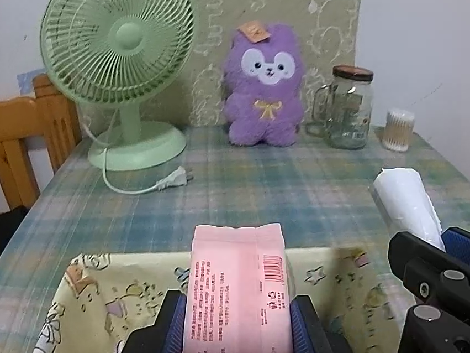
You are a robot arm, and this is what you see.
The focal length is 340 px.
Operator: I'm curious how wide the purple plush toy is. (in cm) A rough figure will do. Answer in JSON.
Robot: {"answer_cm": 14}
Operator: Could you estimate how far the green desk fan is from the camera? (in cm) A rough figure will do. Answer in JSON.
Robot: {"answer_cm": 37}
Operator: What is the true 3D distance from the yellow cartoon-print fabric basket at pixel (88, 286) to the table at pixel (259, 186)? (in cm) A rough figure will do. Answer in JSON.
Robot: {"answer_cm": 30}
